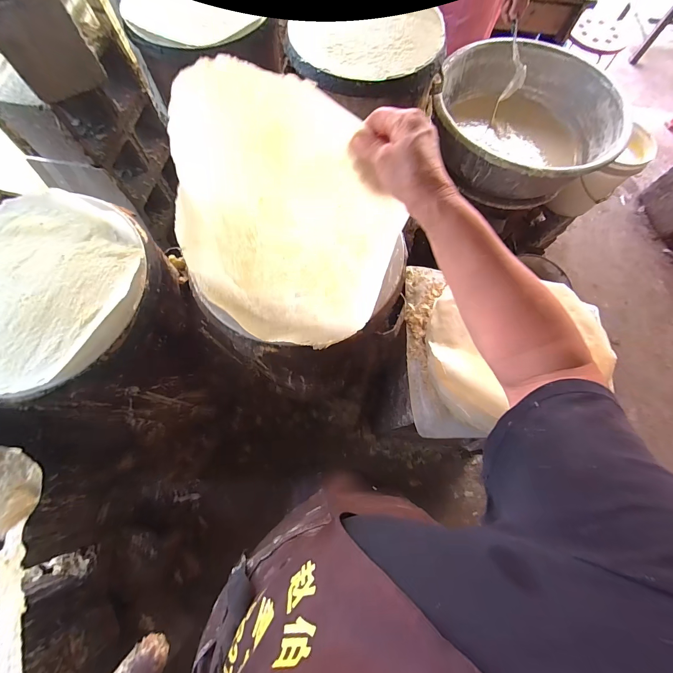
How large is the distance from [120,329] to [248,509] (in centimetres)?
102.5

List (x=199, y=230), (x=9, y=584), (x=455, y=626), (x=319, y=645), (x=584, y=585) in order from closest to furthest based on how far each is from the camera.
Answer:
(x=584, y=585) → (x=455, y=626) → (x=319, y=645) → (x=9, y=584) → (x=199, y=230)

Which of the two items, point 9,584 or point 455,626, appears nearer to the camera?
point 455,626

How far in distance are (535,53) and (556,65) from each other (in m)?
0.08

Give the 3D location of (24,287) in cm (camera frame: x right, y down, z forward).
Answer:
(-51.9, -8.1, 51.8)

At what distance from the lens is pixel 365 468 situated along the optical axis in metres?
1.28

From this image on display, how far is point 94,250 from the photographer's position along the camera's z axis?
54.5 centimetres

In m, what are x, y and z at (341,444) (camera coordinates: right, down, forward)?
(0.020, 0.440, 1.267)

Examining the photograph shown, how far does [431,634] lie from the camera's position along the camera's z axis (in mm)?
183

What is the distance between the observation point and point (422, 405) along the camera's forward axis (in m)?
0.69

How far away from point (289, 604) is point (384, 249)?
1.212 ft

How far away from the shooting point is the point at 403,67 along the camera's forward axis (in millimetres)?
709

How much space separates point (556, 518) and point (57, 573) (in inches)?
51.35

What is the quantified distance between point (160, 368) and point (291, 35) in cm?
83.4

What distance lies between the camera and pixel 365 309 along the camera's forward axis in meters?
0.45

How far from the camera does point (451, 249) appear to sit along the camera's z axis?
29.9cm

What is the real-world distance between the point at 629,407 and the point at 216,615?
1.67 m

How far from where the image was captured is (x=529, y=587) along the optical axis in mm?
173

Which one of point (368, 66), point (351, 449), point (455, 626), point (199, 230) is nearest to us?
point (455, 626)

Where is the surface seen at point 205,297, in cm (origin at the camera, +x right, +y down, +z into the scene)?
(-21.6, -6.4, 51.3)

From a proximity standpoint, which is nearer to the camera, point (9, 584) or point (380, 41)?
point (9, 584)

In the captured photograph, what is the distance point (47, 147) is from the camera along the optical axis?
97.5cm

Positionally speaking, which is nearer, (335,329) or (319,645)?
(319,645)
